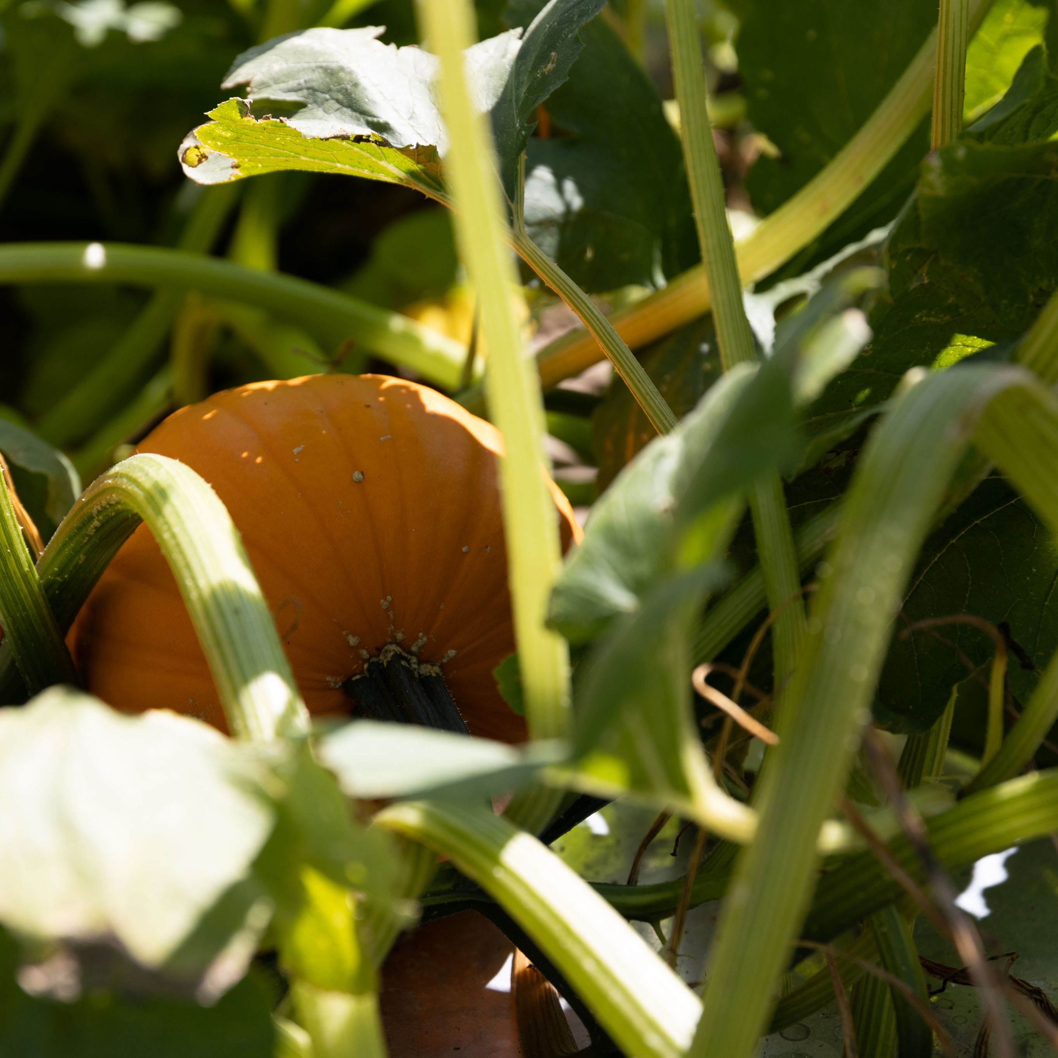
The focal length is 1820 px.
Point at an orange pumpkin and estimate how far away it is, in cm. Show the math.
Pixel: (328, 546)
Edges: (80, 613), (556, 489)
Span in the image = √((556 - 80)² + (613 - 489)²) = 492 px
Actual span ≈ 23.0 cm
Depth = focal length × actual span / span in the image = 1820 × 23.0 / 492 = 85.1 cm
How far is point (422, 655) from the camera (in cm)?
85.7
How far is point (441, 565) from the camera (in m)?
0.849
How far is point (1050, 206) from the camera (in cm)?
73.3
